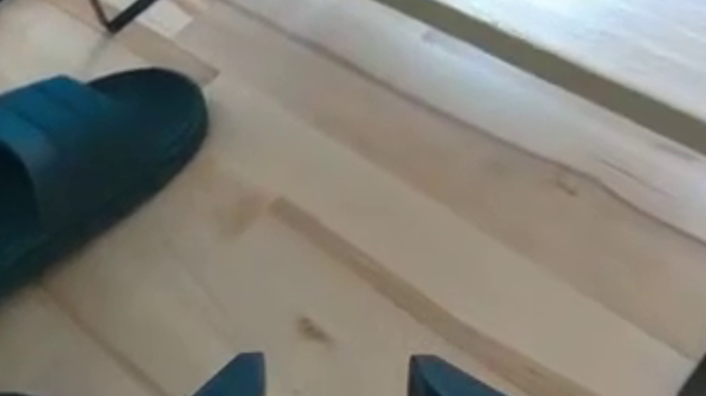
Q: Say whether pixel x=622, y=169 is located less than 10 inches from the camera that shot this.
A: no
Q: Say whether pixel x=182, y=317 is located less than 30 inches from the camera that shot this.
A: yes
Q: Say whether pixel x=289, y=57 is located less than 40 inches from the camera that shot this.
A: yes
